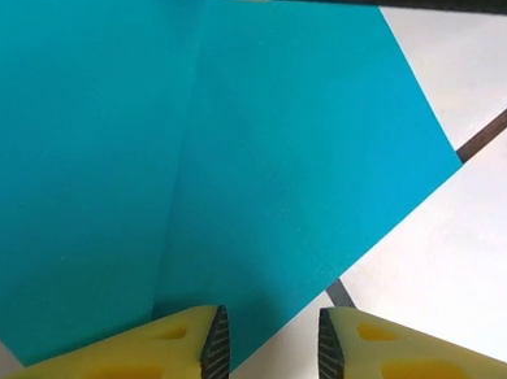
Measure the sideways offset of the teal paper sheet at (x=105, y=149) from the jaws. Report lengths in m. left by 0.029
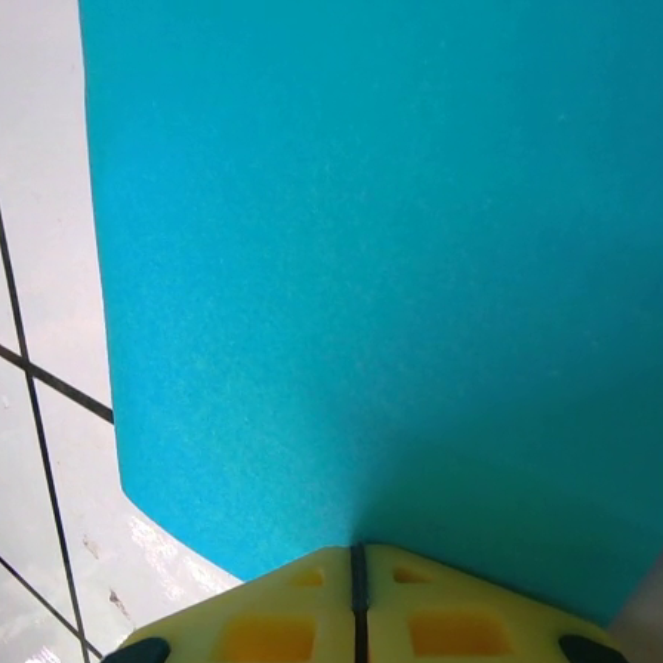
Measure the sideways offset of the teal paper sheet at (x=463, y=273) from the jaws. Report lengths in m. right by 0.010
